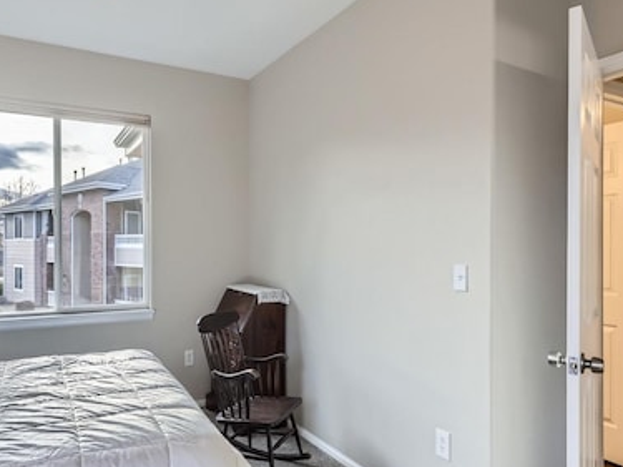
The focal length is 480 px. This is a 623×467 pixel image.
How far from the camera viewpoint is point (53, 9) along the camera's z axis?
8.85 feet

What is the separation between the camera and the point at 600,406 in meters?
2.17

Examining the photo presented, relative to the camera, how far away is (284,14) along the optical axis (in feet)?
9.62

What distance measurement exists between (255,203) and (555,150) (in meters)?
2.24

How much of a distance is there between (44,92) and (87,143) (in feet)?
1.46

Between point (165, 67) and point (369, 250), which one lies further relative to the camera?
point (165, 67)

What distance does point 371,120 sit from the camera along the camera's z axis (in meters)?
2.69

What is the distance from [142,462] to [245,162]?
2.97 metres

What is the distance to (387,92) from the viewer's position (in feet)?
8.45

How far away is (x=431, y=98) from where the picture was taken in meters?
2.33

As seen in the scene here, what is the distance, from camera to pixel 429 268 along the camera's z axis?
2322 mm

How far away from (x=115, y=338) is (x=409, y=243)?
225 centimetres

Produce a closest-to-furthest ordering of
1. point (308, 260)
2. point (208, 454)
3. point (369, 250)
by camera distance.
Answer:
point (208, 454), point (369, 250), point (308, 260)

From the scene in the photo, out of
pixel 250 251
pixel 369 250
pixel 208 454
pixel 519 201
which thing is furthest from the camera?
pixel 250 251

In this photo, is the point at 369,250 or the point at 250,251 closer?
the point at 369,250

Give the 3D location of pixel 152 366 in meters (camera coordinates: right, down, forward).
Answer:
(-0.77, 0.64, 2.22)

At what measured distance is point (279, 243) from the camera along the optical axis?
3.55 metres

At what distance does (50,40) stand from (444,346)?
311 cm

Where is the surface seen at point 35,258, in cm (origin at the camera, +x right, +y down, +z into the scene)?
(-196, 18, 318)

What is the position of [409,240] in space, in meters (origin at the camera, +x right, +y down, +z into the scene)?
(0.46, 0.04, 2.43)

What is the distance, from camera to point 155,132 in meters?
3.60

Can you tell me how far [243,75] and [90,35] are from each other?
1.24 m

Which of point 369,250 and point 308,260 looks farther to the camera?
point 308,260
